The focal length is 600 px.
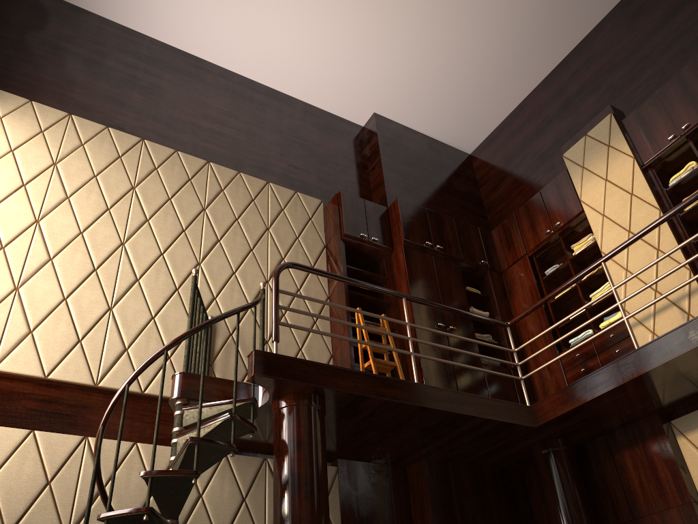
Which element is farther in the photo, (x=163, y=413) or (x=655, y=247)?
(x=655, y=247)

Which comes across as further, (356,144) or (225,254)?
(356,144)

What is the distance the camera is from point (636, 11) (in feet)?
19.8

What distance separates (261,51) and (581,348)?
171 inches

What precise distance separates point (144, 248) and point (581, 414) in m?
3.45

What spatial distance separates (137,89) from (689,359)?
5022 millimetres

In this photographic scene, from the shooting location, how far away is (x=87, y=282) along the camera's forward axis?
169 inches

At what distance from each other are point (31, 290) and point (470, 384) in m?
3.45

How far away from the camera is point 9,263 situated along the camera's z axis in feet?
13.4

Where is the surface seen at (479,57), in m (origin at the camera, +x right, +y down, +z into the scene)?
(1.44, -2.26, 6.68)

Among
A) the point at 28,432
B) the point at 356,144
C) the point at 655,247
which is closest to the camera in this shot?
the point at 28,432

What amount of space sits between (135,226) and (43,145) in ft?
3.13

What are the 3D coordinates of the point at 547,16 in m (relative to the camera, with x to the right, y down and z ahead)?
(2.08, -2.57, 6.33)

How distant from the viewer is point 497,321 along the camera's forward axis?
485 centimetres

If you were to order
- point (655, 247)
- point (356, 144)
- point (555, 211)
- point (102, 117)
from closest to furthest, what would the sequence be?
point (655, 247) < point (102, 117) < point (555, 211) < point (356, 144)

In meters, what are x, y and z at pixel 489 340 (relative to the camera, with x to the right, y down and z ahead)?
(1.32, 0.74, 5.72)

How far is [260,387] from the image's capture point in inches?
149

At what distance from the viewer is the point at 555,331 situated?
220 inches

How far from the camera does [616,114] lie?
18.0 feet

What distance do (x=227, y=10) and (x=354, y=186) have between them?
219 cm

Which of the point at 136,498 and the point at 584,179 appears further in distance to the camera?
the point at 584,179

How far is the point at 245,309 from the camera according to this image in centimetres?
374

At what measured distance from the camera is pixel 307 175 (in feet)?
20.6
